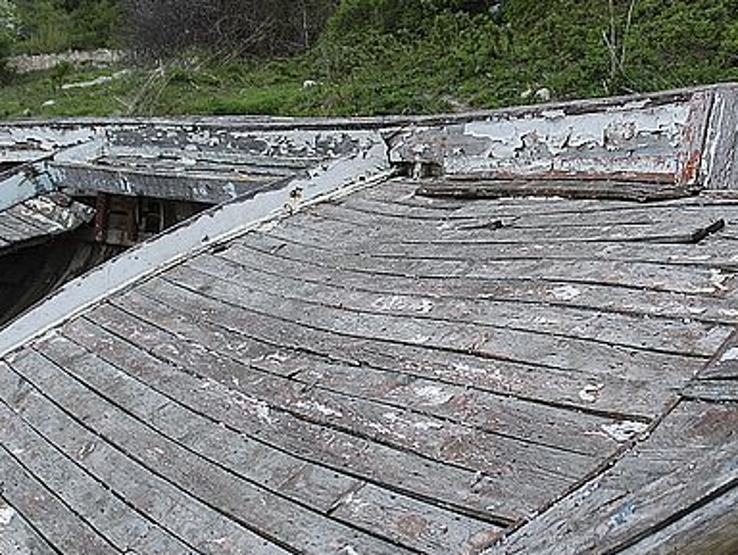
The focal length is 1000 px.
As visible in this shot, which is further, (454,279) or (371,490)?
(454,279)

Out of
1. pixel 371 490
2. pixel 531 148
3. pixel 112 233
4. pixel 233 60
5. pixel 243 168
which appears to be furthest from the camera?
pixel 233 60

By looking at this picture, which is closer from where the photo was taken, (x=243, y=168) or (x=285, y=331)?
(x=285, y=331)

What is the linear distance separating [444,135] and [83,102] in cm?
1542

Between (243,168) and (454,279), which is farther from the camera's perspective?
(243,168)

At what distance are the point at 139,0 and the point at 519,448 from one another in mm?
21878

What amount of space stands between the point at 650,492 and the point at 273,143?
3873 millimetres

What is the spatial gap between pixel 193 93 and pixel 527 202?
13.3m

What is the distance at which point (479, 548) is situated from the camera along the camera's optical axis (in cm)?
172

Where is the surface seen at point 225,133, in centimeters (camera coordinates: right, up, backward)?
(-72, 73, -540)

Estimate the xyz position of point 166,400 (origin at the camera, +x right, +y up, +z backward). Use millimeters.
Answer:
(-573, -357, -2957)

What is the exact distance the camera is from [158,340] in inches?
134

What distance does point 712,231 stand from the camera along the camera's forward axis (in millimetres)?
2492

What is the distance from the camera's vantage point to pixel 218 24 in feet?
67.9

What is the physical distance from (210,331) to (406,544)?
5.19ft

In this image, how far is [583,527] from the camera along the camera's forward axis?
1454mm

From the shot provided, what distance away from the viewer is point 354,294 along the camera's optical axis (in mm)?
3095

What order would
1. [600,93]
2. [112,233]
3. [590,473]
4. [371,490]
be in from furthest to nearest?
[600,93] > [112,233] > [371,490] > [590,473]

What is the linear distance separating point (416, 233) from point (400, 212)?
334 millimetres

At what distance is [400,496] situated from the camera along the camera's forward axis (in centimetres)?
200

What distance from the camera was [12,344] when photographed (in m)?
3.81

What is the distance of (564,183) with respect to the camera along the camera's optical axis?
133 inches

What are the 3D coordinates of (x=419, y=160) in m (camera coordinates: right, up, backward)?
(0.22, 0.48, -4.21)
